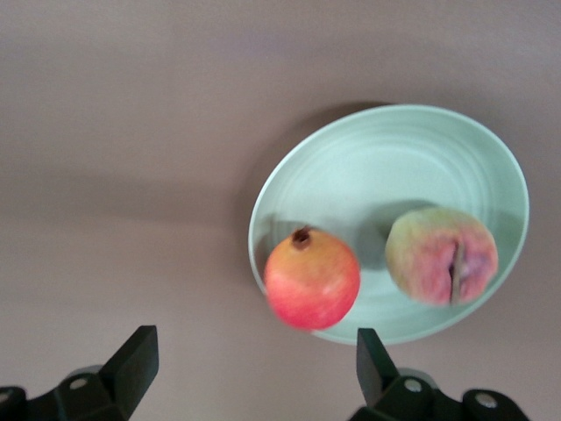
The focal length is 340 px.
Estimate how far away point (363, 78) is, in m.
0.249
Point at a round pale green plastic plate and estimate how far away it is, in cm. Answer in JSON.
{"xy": [368, 167], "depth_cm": 27.5}
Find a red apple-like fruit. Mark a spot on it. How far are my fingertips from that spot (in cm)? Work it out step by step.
Where the fingertips would meet: pixel (260, 335), depth: about 16.4 cm
Red apple-like fruit: pixel (311, 279), depth: about 23.3 cm
Forward = object depth - fingertip depth = 23.3 - 16.4 = 6.9 cm
Right of the fingertips: about 3.1 cm
Down from the fingertips: about -1.3 cm
Total distance = sqrt(forward^2 + right^2 + down^2) = sqrt(6.9^2 + 3.1^2 + (-1.3)^2) = 7.7 cm
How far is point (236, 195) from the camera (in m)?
0.289
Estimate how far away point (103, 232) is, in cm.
30.4
